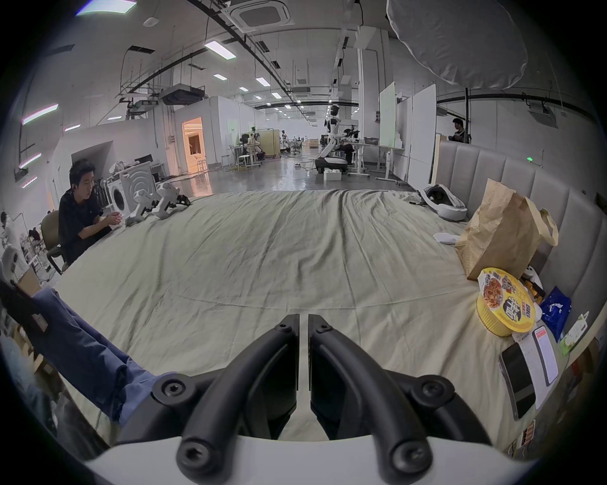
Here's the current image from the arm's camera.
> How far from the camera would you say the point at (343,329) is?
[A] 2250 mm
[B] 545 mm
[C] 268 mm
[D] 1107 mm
[C] 268 mm
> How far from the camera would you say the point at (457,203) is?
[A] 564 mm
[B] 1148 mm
[A] 564 mm
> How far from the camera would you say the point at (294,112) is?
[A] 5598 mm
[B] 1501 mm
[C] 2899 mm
[A] 5598 mm
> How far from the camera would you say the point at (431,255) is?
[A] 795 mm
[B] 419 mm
[B] 419 mm
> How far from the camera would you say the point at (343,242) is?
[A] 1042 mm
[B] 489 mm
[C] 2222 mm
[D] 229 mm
[B] 489 mm
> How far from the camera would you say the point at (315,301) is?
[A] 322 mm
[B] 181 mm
[A] 322 mm
